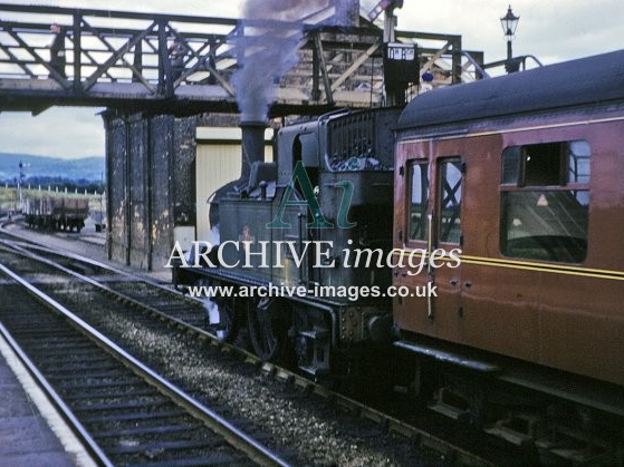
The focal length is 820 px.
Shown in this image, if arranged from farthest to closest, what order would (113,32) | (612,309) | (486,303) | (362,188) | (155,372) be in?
(113,32)
(155,372)
(362,188)
(486,303)
(612,309)

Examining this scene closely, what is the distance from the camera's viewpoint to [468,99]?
6.52 m

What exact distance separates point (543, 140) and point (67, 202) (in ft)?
150

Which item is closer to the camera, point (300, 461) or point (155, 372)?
point (300, 461)

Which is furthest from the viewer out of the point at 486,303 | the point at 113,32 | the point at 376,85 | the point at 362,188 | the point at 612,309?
the point at 376,85

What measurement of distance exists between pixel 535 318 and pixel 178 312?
10.2m

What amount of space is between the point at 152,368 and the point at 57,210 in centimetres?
4017

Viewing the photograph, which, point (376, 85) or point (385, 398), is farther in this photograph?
point (376, 85)

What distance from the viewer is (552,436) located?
6.01 m

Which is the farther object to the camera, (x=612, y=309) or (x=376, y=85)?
(x=376, y=85)

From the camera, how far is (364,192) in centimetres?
789

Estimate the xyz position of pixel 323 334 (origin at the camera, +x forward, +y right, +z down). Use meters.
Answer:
(8.38, 0.11, 1.04)

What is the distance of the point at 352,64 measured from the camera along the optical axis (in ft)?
64.4

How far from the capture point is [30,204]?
54.7 meters

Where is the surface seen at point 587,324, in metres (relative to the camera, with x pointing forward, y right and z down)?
(5.29, 1.78, 0.59)

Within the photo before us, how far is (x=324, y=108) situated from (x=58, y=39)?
626 centimetres

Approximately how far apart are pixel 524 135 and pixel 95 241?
3380cm

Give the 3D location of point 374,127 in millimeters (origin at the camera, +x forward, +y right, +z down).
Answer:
(8329, 637, -1080)

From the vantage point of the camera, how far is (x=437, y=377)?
25.1ft

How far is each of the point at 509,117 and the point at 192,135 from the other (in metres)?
16.5

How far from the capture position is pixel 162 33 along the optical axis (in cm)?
1804

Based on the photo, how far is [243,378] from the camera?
972cm

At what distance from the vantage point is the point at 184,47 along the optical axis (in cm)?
1979
